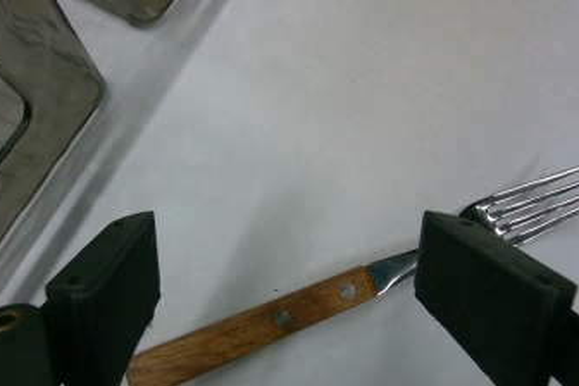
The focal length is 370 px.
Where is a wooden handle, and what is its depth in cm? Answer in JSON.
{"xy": [197, 352], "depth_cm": 13.7}
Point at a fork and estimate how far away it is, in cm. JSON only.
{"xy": [514, 212], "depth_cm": 16.3}
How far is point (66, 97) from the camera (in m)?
0.150
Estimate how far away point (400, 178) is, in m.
0.167
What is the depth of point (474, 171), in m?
0.168
